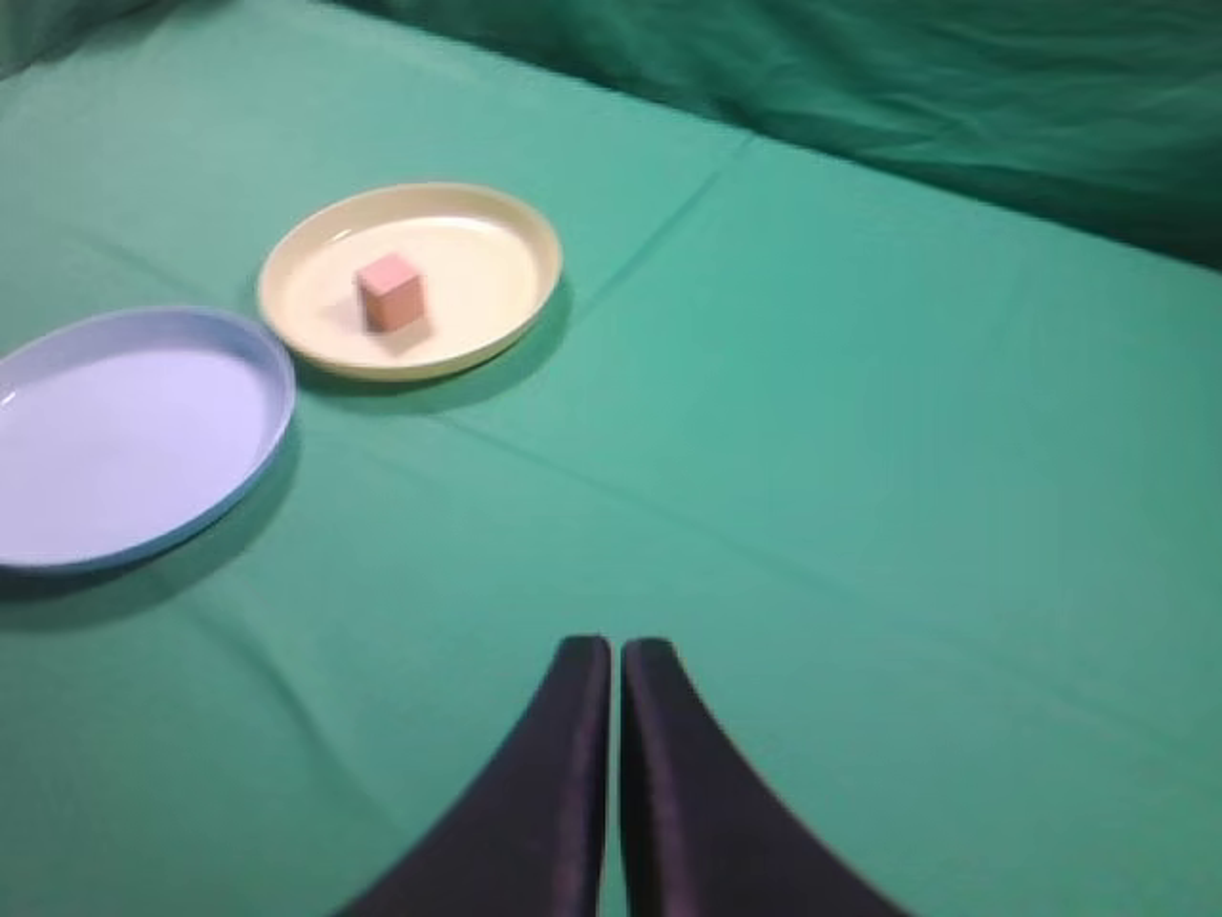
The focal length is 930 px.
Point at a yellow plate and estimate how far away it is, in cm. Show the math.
Position in the image: (485, 253)
Edges: (260, 281), (556, 281)
Apparent size = 556 - 260 = 296 px
Actual size ~ 19.0 cm
Depth = focal length * actual size / apparent size = 930 * 19.0 / 296 = 59.7 cm
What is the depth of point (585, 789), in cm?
8.1
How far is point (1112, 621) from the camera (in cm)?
43.7
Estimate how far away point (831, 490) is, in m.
0.50
